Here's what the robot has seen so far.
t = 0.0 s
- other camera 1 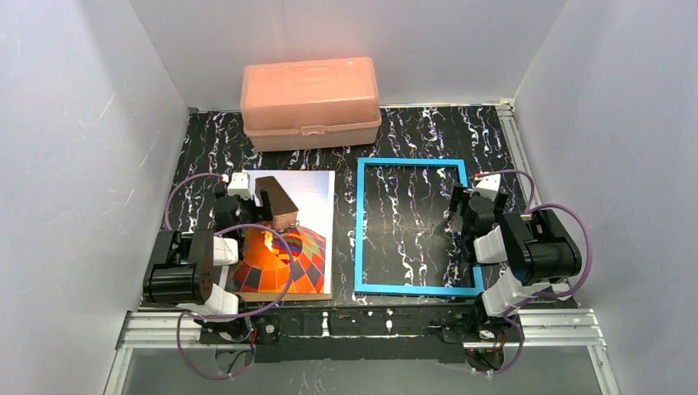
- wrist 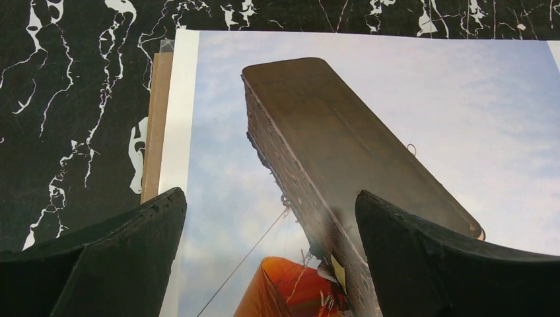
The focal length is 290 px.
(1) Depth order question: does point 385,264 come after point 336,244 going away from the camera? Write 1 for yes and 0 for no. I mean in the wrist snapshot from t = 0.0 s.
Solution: 0
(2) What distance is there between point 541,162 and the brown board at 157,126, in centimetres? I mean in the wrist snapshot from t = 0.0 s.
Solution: 25.4 centimeters
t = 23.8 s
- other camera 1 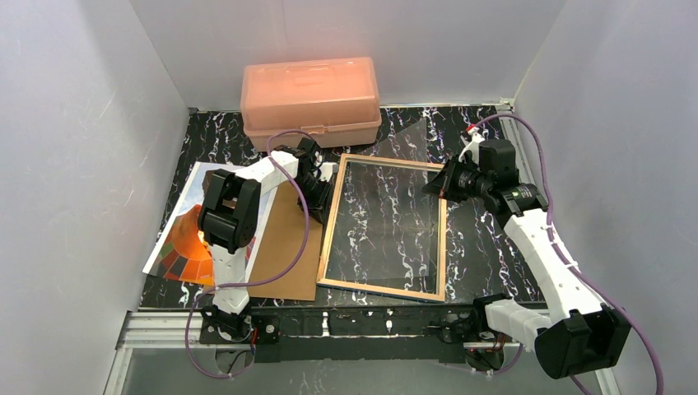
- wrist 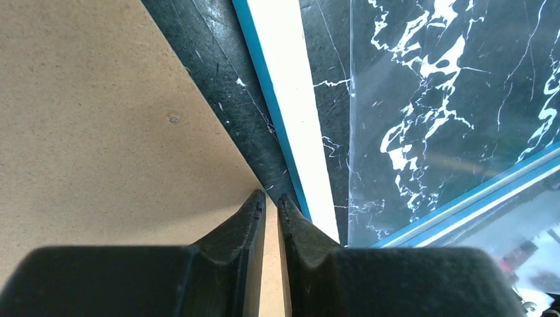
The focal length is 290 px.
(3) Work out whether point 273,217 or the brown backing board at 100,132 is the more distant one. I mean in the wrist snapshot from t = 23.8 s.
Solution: Point 273,217
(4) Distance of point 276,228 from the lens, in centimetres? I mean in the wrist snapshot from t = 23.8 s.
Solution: 18.3 centimeters
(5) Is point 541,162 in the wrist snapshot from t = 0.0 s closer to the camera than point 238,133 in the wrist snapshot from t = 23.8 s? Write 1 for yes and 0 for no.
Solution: 0
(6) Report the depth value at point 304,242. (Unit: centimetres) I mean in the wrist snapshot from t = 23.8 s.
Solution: 8.1 centimeters
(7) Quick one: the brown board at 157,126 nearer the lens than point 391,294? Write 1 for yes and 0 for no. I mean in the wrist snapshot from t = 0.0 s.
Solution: 0
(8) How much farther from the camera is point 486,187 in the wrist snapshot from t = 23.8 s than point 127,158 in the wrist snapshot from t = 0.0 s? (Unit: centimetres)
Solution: 11.8 centimeters
